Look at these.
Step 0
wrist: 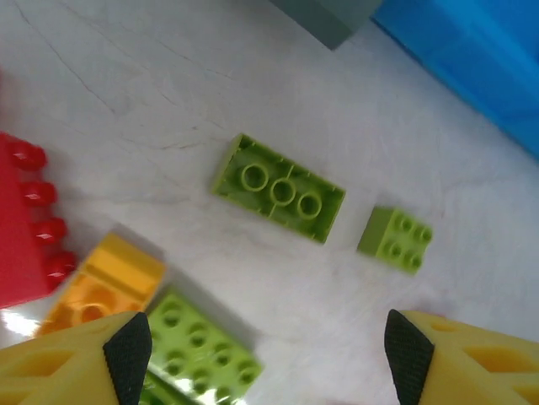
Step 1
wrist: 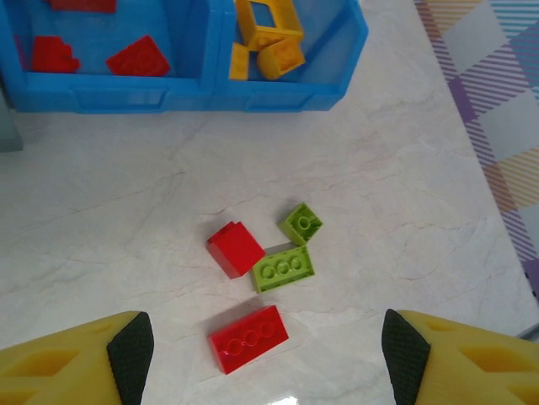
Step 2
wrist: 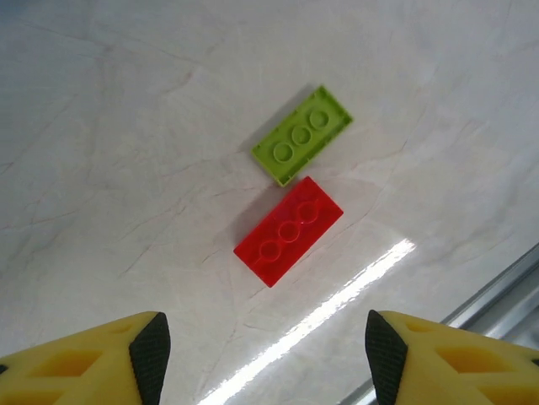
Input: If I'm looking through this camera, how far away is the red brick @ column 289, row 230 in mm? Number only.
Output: 199
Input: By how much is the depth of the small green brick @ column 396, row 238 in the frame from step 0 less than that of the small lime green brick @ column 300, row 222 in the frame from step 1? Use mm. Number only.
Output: 153
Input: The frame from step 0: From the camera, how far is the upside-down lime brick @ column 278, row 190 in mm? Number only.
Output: 170
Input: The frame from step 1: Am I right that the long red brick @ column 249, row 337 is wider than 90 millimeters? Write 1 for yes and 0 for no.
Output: 0
